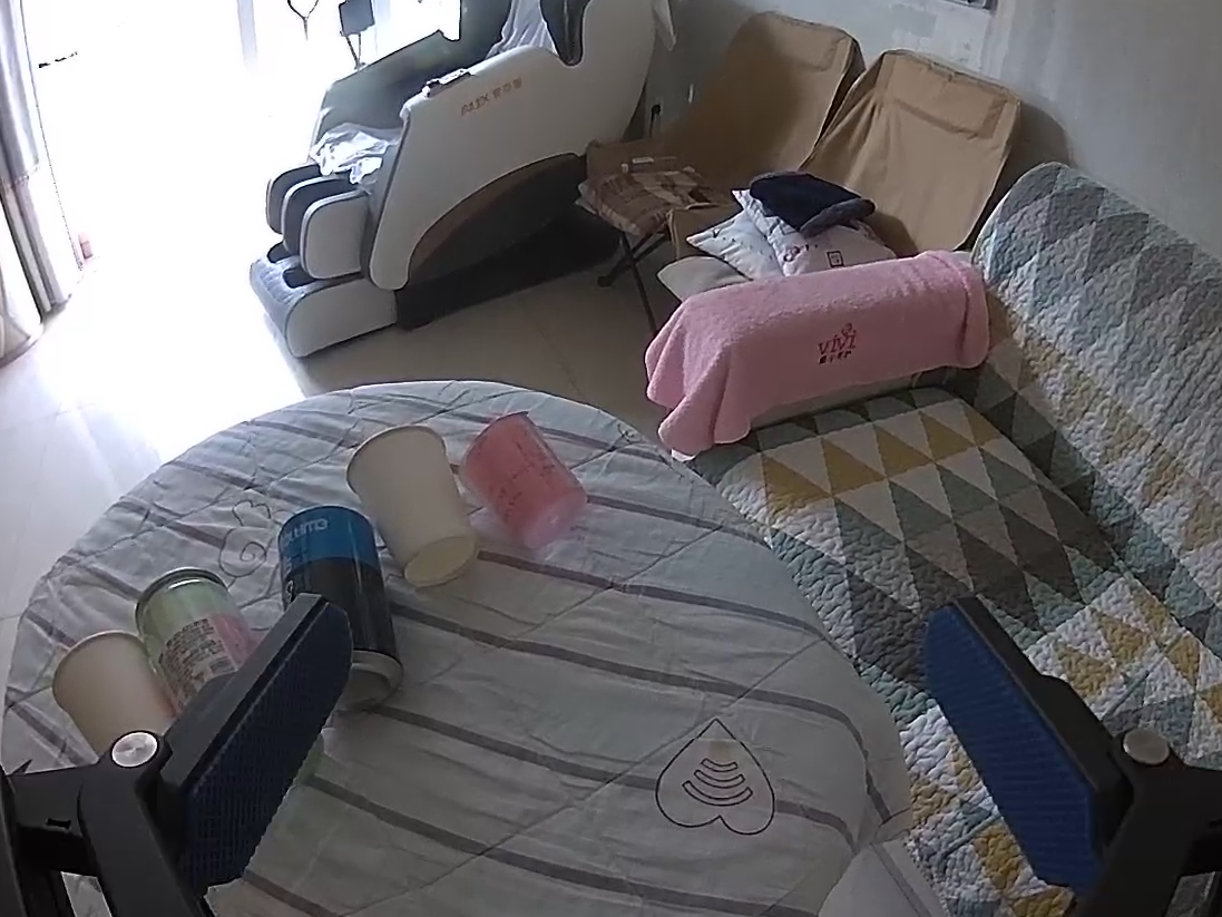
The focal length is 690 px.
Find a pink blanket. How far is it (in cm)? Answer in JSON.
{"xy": [742, 352], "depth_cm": 97.2}
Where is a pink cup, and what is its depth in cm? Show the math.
Position in the image: (512, 468)
Opposite edges: (481, 431), (566, 528)
Apparent size = √((566 − 481)² + (528 − 431)²) = 129 px
Actual size ≈ 8.6 cm
Depth = focal length × actual size ÷ apparent size = 690 × 8.6 ÷ 129 = 46.0 cm
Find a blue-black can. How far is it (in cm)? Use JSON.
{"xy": [326, 543], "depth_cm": 37.5}
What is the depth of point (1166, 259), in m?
0.88
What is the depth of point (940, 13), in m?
1.30
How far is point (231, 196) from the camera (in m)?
2.58
